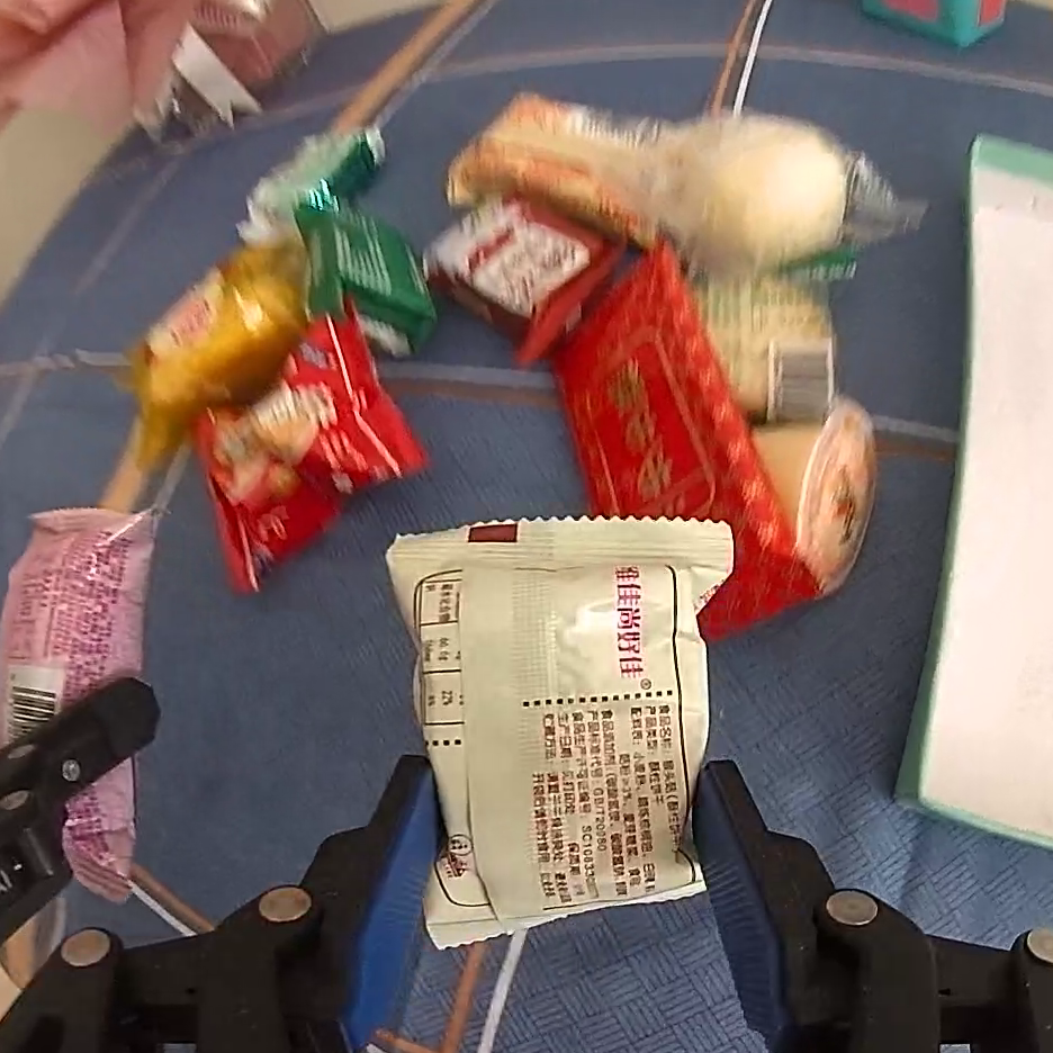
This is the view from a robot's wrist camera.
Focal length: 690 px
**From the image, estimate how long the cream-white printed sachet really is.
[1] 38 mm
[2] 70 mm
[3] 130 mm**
[2] 70 mm

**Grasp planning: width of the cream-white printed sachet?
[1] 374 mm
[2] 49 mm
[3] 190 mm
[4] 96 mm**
[2] 49 mm

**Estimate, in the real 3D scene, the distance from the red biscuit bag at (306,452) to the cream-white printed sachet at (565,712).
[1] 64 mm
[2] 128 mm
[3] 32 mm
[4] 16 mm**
[2] 128 mm

